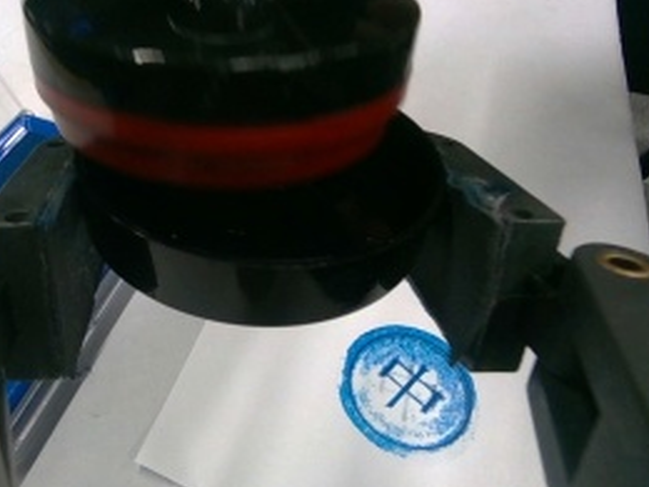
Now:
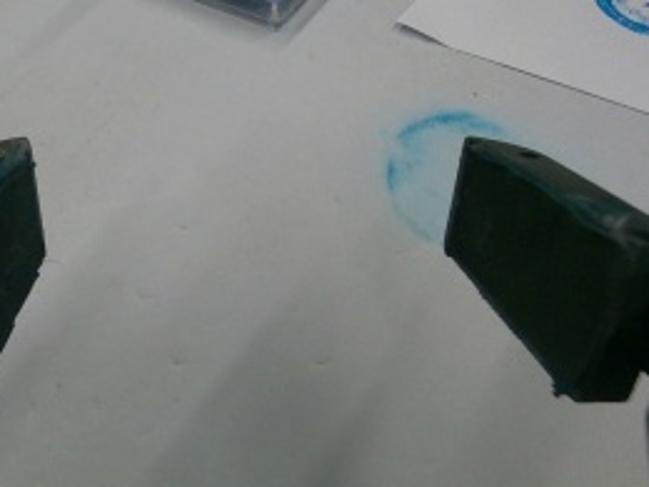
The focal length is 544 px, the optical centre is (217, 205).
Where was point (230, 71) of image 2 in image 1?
out of view
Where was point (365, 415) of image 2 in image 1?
out of view
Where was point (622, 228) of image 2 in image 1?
on the gripper
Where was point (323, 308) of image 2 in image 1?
out of view
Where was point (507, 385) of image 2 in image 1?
out of view
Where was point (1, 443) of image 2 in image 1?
out of view
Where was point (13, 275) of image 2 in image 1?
on the gripper
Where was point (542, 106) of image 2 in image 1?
out of view
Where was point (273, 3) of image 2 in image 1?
out of view
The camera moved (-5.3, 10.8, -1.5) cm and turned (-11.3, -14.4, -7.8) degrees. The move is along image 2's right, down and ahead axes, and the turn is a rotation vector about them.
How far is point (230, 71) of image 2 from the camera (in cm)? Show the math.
In image 1: out of view, so can't triangulate
Depth by eye ≈ 19.6 cm
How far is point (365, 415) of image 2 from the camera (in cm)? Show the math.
In image 1: out of view, so can't triangulate
Depth by eye ≈ 12.8 cm
